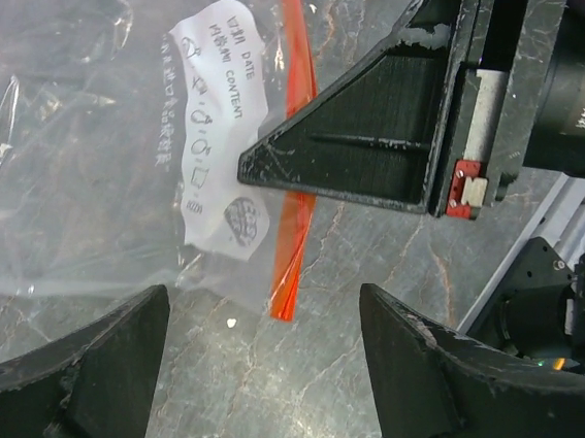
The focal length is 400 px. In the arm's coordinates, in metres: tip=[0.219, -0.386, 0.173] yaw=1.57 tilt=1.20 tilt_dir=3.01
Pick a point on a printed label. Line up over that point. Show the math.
Printed label: pixel (219, 41)
Going straight down, the gripper lands at: (196, 330)
Offset right in the image ≈ -0.017 m (as if seen from straight overhead; perspective puts the point's pixel right of the landing spot)
Offset up in the image ≈ 0.122 m
Image right, in the arm's axes = (cos(yaw), sin(yaw)) = (cos(1.57), sin(1.57)) = (0.001, 1.000)
Image up, in the arm's axes = (-sin(yaw), cos(yaw)) = (-1.000, 0.001)
Move = offset right * image right + offset up * image up = -0.017 * (0.001, 1.000) + 0.122 * (-1.000, 0.001) = (-0.122, -0.017) m
Target = tip + move = (0.219, -0.386) + (-0.122, -0.017) = (0.097, -0.403) m
Distance to move = sqrt((-0.122)^2 + (-0.017)^2) = 0.123 m
Lined up before the move (within 0.02 m)? 0.123 >= 0.02, so no
